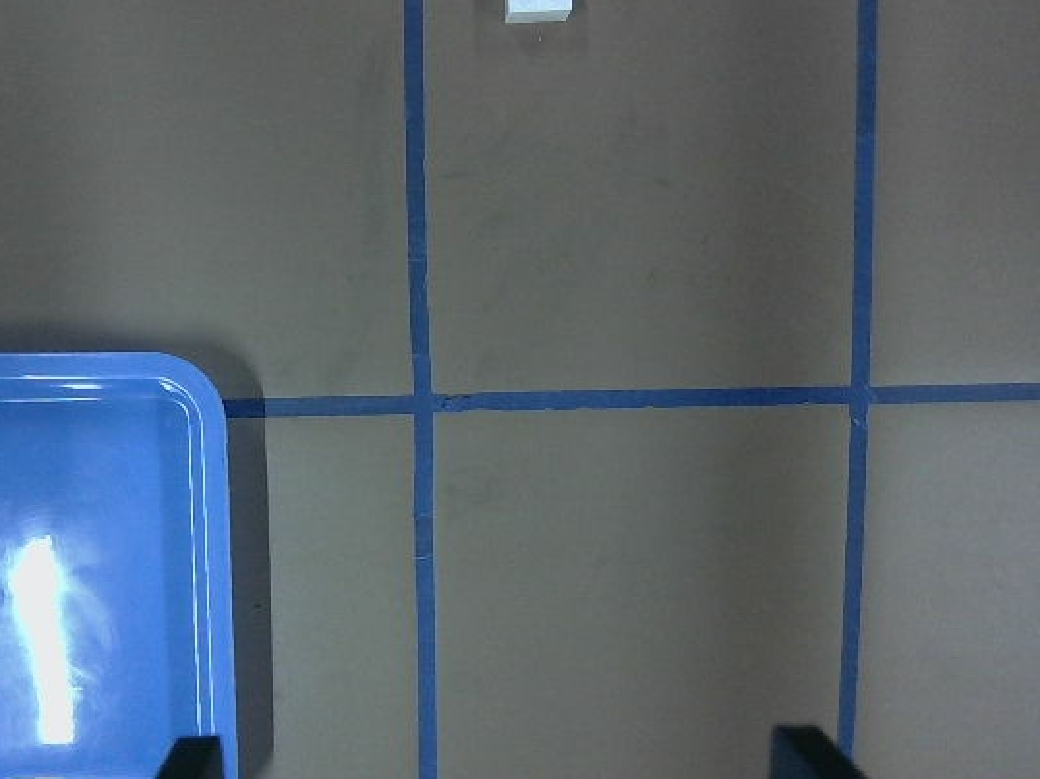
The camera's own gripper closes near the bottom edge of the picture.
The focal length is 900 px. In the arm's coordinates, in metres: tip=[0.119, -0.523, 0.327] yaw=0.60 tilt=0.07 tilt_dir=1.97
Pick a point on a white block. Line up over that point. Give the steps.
White block: at (522, 6)
Where the gripper would land: (441, 509)
Error right in the picture ≈ 0.044 m
Error up in the picture ≈ 0.254 m
Picture right, in the arm's axes = (cos(yaw), sin(yaw)) = (cos(0.60), sin(0.60)) = (0.825, 0.565)
Picture up, in the arm's axes = (-sin(yaw), cos(yaw)) = (-0.565, 0.825)
Move = error right × picture right + error up × picture up = 0.044 × (0.825, 0.565) + 0.254 × (-0.565, 0.825) = (-0.107, 0.234) m
Target = tip + move = (0.119, -0.523) + (-0.107, 0.234) = (0.012, -0.289) m
Length of the move = √((-0.107)² + 0.234²) = 0.257 m
Lined up before the move (within 0.02 m)? 0.257 ≥ 0.02, so no
